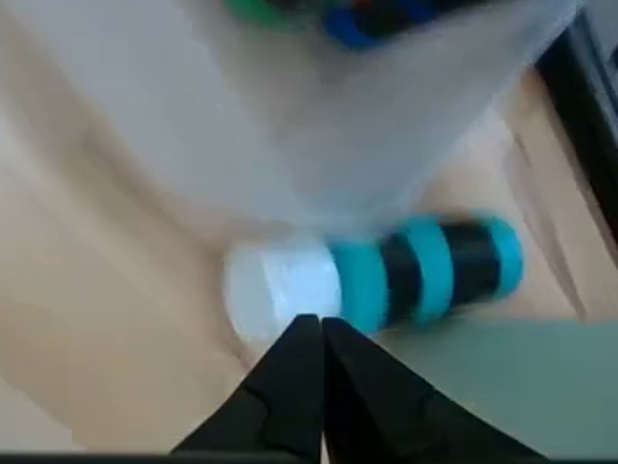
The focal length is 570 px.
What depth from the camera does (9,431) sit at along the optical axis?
13.0cm

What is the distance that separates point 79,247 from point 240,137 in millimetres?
58

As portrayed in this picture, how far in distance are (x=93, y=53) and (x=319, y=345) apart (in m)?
0.10

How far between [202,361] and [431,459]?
0.11m

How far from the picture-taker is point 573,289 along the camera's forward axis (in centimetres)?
28.4

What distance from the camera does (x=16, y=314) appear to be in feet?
0.43

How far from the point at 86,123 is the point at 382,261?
0.09 metres

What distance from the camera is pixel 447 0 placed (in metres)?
0.15

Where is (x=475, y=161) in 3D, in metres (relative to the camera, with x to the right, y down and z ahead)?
(0.067, -0.028, 0.238)

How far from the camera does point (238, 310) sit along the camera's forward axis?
6.47 inches

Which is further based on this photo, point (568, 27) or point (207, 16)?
point (568, 27)

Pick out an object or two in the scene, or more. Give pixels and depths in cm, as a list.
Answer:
- teal paint bottle (382,277): 17.2 cm

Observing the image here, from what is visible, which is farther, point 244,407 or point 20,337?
point 20,337

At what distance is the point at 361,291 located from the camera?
6.59 inches

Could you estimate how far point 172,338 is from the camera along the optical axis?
0.16 m

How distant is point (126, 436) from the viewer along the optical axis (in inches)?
5.83

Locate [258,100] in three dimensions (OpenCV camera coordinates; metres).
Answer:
(-0.016, -0.040, 0.174)
